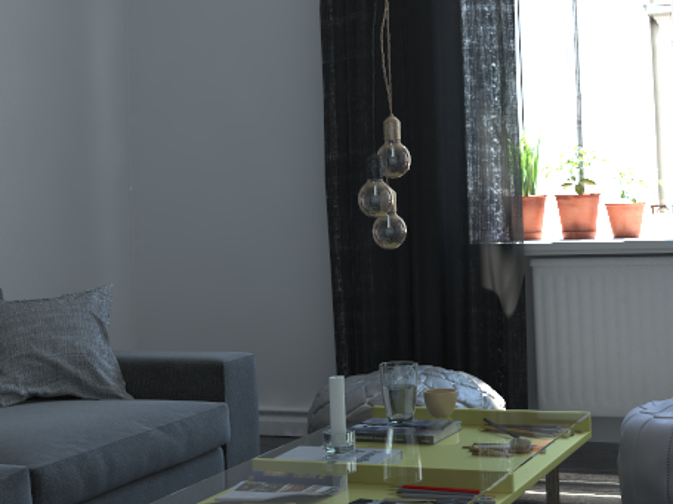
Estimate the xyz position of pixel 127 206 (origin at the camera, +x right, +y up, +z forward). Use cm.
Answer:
(-90, 20, 566)

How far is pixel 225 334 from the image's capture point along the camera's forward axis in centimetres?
553

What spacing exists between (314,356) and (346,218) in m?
0.62

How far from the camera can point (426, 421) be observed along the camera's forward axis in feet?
31.1

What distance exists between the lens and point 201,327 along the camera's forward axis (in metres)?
5.57

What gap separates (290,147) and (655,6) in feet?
5.24

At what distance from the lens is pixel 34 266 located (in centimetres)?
508

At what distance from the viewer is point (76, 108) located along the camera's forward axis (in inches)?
209

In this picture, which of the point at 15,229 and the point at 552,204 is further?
the point at 552,204

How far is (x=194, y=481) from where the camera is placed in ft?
12.8

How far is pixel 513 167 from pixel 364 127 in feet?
2.01

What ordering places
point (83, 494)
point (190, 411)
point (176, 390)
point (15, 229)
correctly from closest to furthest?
point (83, 494), point (190, 411), point (176, 390), point (15, 229)

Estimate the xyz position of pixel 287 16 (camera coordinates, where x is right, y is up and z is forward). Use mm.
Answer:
(-202, 970, 5323)

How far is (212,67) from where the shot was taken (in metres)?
5.48

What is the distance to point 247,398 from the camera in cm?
420

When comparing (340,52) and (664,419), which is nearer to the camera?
(664,419)

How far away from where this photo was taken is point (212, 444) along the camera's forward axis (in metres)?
3.93

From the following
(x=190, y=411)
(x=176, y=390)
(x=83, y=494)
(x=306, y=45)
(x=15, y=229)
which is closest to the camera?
(x=83, y=494)

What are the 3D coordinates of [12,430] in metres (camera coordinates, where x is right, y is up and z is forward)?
(-0.84, -0.46, 3.50)

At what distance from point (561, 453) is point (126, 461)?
1.15m

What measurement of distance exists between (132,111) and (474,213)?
166cm

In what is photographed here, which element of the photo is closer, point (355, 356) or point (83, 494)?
point (83, 494)

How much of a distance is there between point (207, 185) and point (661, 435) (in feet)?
8.62
